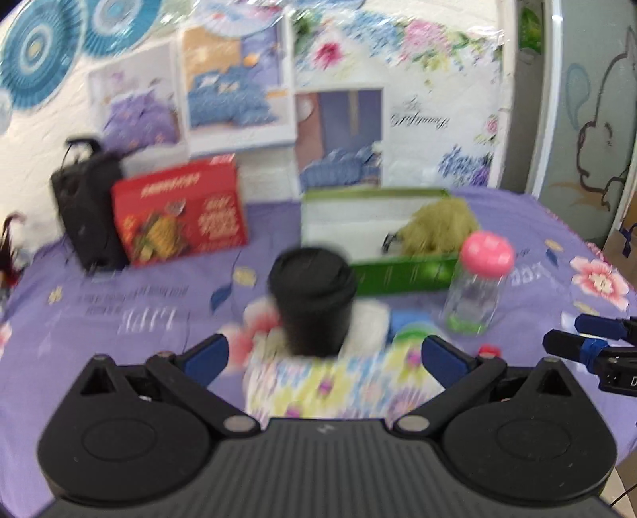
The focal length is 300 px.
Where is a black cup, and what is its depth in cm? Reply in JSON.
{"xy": [313, 283], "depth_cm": 25.5}
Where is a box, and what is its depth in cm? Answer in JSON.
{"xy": [173, 212], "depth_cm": 43.6}
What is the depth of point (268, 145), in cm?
50.4
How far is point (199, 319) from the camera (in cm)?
37.0
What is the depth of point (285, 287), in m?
0.26
